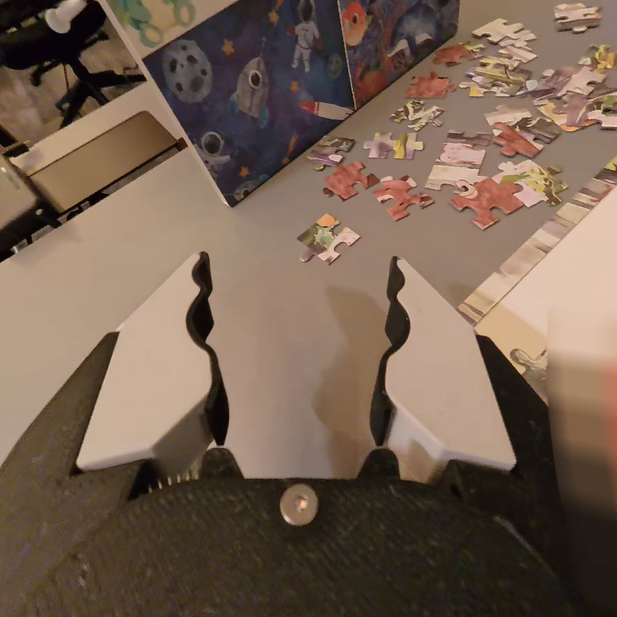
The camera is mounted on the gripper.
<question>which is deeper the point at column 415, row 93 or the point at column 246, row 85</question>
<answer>The point at column 415, row 93</answer>
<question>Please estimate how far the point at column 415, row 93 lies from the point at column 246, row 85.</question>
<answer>161 mm</answer>
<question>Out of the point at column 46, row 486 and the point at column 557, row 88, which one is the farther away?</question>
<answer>The point at column 557, row 88</answer>
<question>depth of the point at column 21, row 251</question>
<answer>281 mm</answer>
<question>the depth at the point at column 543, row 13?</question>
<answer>297 mm</answer>
